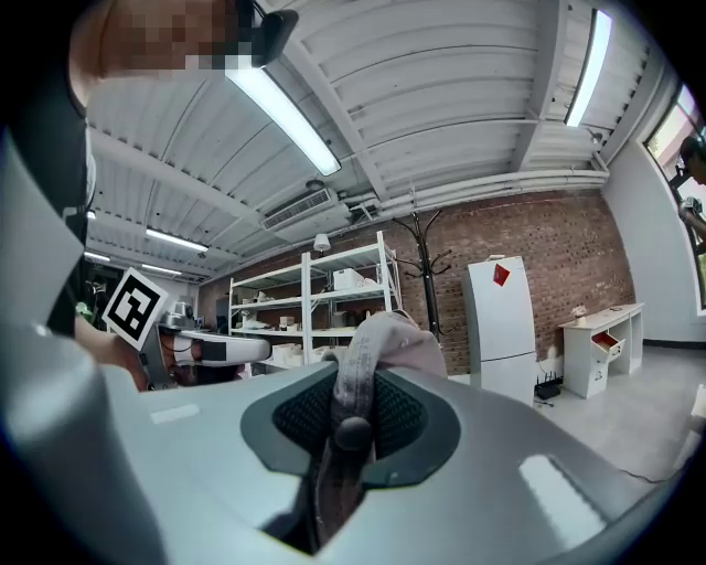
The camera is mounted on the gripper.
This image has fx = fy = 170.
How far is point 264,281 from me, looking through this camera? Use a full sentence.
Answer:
The estimated depth of point 264,281 from the camera is 2.60 m.
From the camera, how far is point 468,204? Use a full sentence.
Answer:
By my estimate, point 468,204 is 1.83 m from the camera.
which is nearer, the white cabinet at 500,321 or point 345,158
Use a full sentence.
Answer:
The nearer to the camera, of the white cabinet at 500,321 and point 345,158, is the white cabinet at 500,321.
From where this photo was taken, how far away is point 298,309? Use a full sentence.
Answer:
Point 298,309 is at a depth of 2.63 m.
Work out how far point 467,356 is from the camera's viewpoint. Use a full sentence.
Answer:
By my estimate, point 467,356 is 1.57 m from the camera.
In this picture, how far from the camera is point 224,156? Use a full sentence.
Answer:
The estimated depth of point 224,156 from the camera is 1.25 m.
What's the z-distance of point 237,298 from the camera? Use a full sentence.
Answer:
Point 237,298 is at a depth of 2.86 m.
